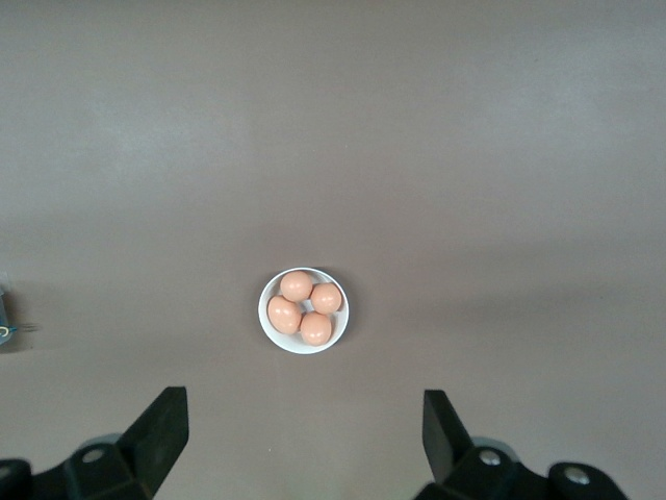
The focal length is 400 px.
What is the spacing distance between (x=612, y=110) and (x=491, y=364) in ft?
1.248

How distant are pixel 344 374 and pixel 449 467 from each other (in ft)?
1.631

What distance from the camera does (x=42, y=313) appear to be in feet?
1.921

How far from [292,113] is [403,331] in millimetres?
340

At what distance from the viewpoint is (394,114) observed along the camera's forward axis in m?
0.527

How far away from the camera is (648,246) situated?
55.7 cm

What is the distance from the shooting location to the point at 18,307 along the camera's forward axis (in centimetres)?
58.4

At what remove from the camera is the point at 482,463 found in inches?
4.01

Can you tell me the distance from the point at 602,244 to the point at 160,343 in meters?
0.647

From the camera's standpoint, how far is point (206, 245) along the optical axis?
0.562 metres

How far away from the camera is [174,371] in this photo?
1.969 feet

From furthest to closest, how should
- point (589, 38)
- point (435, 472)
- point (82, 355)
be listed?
point (82, 355), point (589, 38), point (435, 472)

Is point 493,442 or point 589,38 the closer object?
point 589,38

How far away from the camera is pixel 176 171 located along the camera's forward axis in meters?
0.544

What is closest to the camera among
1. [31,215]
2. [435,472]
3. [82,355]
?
[435,472]

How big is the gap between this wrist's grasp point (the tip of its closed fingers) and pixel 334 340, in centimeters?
37.9

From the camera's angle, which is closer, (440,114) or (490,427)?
(440,114)

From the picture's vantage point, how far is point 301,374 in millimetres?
599

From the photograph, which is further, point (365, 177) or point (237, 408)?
point (237, 408)

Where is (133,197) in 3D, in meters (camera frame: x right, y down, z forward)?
(-0.277, -0.074, 0.551)

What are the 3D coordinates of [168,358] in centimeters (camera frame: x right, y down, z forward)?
(-24.9, 16.0, 59.7)

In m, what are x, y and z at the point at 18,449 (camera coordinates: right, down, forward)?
(-0.497, 0.310, 0.627)

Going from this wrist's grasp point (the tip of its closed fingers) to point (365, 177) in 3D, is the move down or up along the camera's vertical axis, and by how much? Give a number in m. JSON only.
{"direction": "up", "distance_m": 0.159}

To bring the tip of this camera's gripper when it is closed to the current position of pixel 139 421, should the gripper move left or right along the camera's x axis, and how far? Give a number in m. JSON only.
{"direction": "left", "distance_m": 0.049}

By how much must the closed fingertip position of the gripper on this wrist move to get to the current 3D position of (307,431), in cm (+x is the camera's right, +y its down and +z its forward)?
(-3.2, 21.7, 45.3)

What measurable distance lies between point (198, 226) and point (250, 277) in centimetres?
10.1

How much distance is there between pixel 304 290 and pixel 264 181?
15.6 cm
